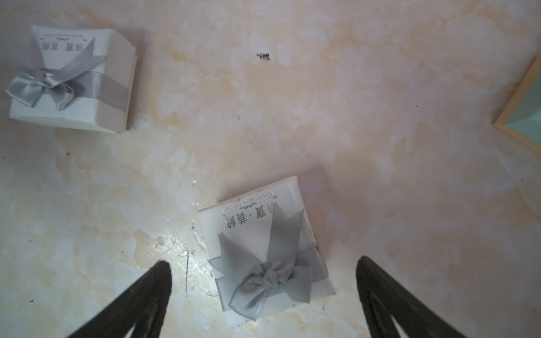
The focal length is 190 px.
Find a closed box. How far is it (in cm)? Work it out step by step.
Pixel: (254, 231)
Opposite edges: (213, 268), (313, 235)
Span in pixels = √((313 - 213)² + (268 - 235)²) = 105 px
Real span ≈ 7.2 cm
Distance from the camera = focal length · real span / span in pixels = 190 · 7.2 / 105 = 13.0 cm
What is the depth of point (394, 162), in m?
0.16
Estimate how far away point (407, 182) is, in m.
0.16
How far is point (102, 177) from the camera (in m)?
0.18
